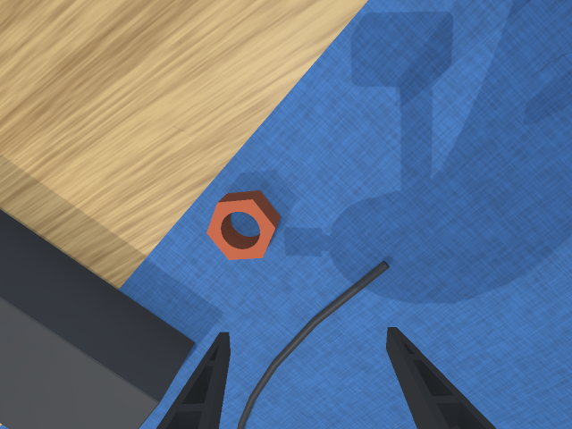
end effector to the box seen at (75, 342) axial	8 centimetres.
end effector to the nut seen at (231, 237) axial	11 centimetres.
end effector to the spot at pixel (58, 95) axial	14 centimetres.
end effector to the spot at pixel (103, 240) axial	14 centimetres.
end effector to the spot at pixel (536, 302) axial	8 centimetres.
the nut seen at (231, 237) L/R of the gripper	Left.
